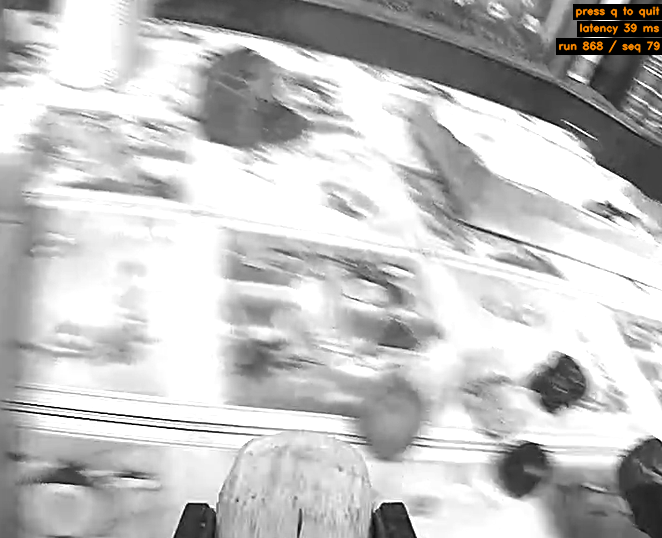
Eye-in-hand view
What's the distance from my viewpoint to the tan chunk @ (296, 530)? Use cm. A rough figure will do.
10
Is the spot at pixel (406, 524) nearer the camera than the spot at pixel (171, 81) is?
yes
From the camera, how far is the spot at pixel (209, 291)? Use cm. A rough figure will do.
28
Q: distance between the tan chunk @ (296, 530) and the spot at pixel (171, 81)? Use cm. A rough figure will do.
47
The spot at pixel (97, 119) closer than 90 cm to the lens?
yes
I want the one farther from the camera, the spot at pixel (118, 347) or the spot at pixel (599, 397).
spot at pixel (599, 397)
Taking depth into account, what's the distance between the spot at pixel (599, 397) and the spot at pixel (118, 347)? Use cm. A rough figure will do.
28
